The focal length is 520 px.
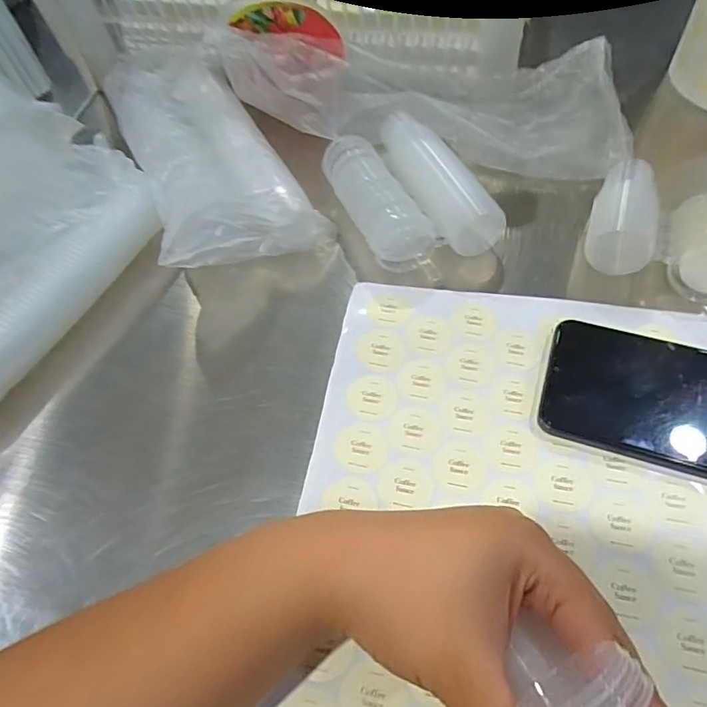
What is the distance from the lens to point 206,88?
44.3cm

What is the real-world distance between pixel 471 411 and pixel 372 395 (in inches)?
2.28

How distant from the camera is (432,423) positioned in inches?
11.58

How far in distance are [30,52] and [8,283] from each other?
0.324m

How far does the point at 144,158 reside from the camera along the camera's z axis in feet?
1.300

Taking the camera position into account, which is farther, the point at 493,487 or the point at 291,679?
the point at 493,487

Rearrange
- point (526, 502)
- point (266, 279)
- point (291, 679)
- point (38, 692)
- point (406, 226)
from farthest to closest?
1. point (266, 279)
2. point (406, 226)
3. point (526, 502)
4. point (291, 679)
5. point (38, 692)

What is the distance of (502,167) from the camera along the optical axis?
0.404 meters

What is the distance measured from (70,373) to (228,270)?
0.129 metres

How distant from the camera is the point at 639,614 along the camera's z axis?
235 mm

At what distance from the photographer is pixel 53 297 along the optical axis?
0.342m

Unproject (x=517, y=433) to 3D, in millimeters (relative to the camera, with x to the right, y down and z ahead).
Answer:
(92, 44, 288)

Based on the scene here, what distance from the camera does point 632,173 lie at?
355 mm

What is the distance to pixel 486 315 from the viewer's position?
32.7 centimetres

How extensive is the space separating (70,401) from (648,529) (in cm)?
35.8

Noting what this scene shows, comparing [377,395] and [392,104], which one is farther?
[392,104]

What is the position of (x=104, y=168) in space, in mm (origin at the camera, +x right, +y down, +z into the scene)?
(-189, -140, 392)

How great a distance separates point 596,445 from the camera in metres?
0.281

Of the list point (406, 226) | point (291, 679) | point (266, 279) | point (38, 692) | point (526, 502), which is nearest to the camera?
point (38, 692)

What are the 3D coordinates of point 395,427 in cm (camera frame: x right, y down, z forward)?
(2.4, 4.2, 29.3)

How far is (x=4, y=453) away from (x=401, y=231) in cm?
28.9

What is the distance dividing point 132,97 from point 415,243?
0.280m

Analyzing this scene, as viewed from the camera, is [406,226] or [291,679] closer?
[291,679]
